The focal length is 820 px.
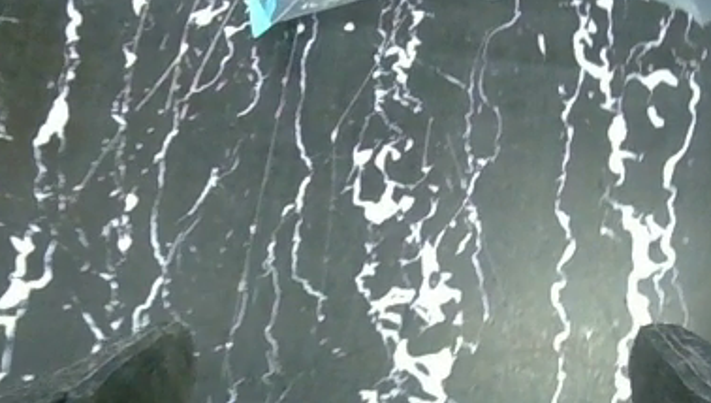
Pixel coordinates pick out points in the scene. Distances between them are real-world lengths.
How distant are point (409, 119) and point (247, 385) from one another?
6.05 inches

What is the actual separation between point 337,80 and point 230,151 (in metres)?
0.07

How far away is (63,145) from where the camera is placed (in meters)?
0.46

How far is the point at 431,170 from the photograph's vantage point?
0.41 meters

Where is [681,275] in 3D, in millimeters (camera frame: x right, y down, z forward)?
(152, 34, 363)

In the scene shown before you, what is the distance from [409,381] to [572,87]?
0.17 m

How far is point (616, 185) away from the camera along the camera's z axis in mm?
383

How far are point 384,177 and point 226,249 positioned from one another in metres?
0.09

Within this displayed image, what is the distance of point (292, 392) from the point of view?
392 mm

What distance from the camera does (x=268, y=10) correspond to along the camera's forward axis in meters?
0.45

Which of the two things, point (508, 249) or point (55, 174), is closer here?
point (508, 249)

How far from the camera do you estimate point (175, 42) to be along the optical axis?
18.26 inches

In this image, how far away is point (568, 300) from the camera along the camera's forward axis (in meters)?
0.37

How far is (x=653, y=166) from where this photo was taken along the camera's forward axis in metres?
0.38

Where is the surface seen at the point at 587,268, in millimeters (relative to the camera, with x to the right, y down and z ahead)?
(110, 32, 375)

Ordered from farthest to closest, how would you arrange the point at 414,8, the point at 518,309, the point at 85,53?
the point at 85,53 > the point at 414,8 > the point at 518,309

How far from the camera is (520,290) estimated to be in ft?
1.25

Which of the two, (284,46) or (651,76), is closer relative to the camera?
(651,76)

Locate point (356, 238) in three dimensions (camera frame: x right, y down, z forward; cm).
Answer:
(0.2, 1.8, 40.7)

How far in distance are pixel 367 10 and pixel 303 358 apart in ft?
0.61

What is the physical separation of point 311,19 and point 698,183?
0.22 m

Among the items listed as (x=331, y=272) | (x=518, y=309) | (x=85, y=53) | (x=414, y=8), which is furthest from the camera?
(x=85, y=53)

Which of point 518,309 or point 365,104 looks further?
point 365,104
